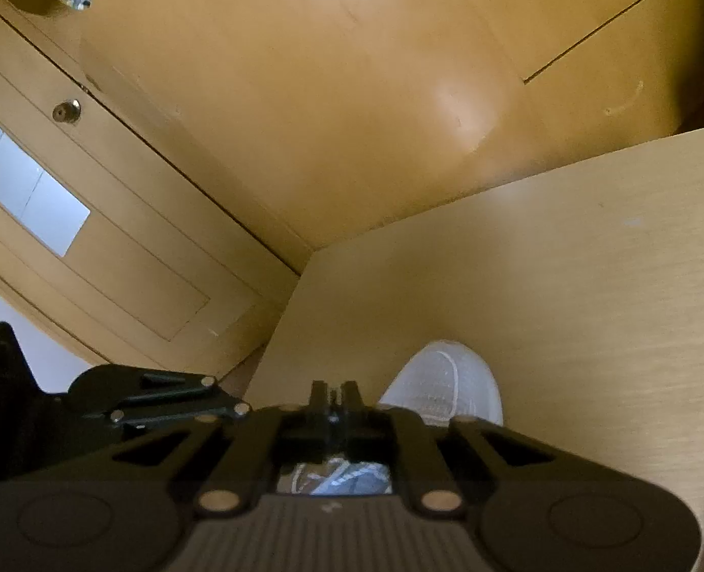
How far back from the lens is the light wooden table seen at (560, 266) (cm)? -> 31
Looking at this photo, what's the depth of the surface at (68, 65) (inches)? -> 26
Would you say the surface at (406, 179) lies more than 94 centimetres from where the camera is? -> Nope
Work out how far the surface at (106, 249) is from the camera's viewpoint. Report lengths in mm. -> 928
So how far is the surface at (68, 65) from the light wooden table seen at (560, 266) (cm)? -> 112
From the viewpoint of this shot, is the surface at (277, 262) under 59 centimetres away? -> Nope
